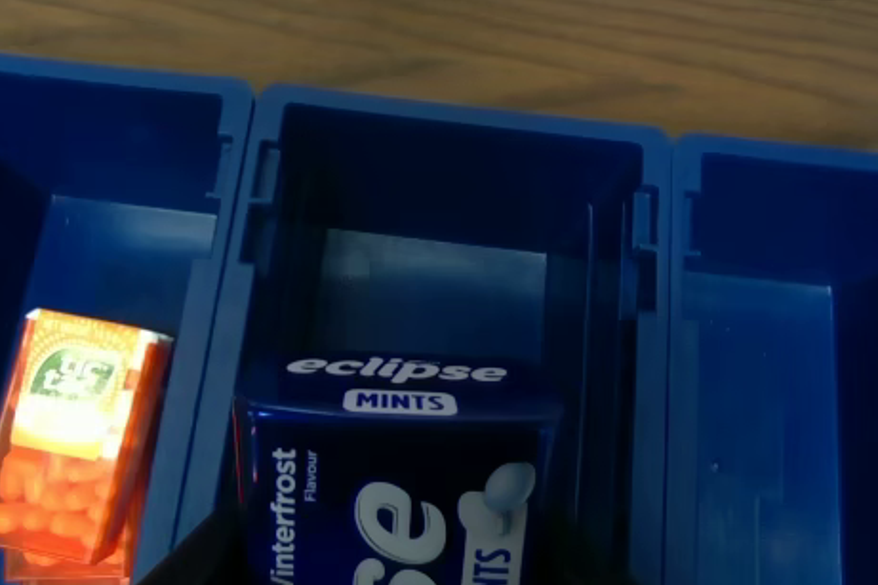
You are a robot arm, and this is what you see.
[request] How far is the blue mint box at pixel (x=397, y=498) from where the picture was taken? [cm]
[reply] Approximately 6.8 cm
